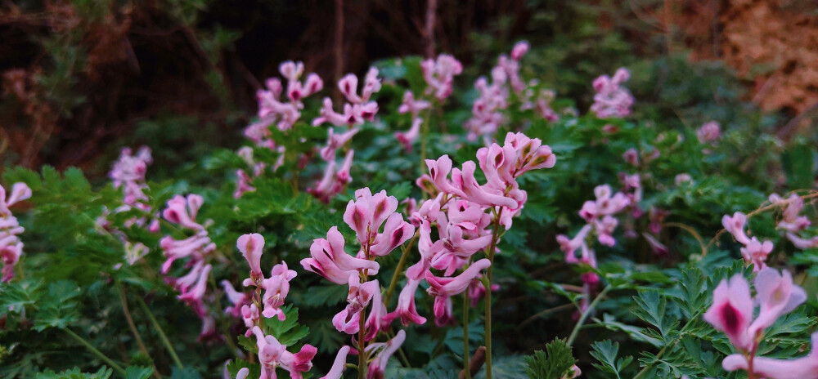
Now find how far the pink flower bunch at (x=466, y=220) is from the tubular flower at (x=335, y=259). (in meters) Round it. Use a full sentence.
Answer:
The segment joining the tubular flower at (x=335, y=259) and the pink flower bunch at (x=466, y=220) has a length of 0.04m.
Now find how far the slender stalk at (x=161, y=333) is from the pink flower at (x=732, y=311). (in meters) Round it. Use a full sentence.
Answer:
The segment joining the pink flower at (x=732, y=311) and the slender stalk at (x=161, y=333) has a length of 0.21m.
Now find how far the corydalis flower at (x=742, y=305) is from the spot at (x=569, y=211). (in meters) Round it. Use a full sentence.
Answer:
The segment joining the spot at (x=569, y=211) and the corydalis flower at (x=742, y=305) has a length of 0.22m.
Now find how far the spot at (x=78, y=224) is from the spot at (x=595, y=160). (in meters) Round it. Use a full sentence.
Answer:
The segment joining the spot at (x=595, y=160) and the spot at (x=78, y=224) has a length of 0.28m.
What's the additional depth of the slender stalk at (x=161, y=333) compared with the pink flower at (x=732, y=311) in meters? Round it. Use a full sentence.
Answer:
Behind the pink flower at (x=732, y=311), at a greater camera distance, sits the slender stalk at (x=161, y=333), by 0.12m.
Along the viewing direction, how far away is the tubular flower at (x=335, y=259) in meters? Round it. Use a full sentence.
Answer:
From the viewpoint of this photo, the tubular flower at (x=335, y=259) is 0.16m away.
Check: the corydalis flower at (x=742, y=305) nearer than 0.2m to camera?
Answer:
yes
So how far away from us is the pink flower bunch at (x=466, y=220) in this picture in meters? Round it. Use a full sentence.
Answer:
Measured from the camera, the pink flower bunch at (x=466, y=220) is 0.16m away.
